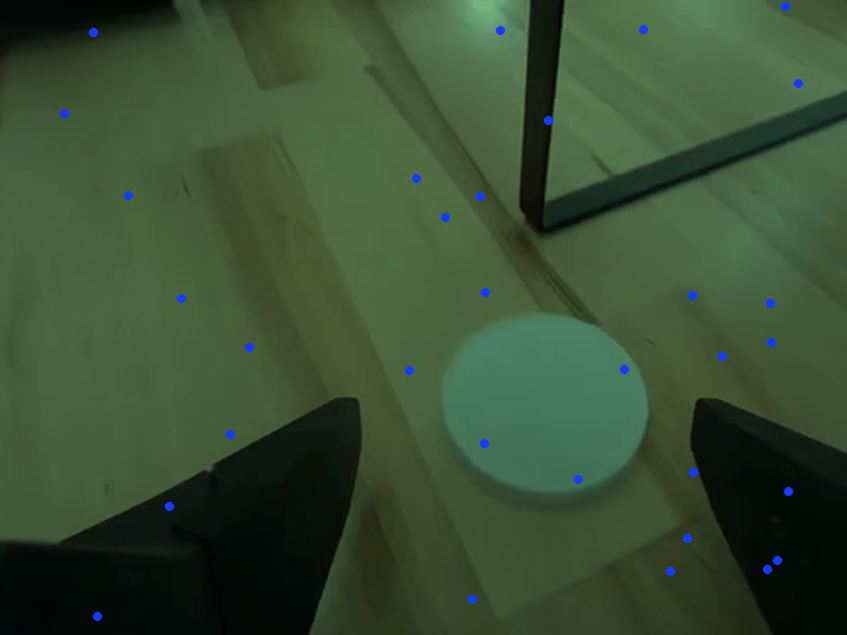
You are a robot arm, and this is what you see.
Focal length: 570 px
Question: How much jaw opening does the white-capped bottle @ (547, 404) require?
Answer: ~0.046 m

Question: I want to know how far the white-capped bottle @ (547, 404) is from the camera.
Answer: ~0.127 m

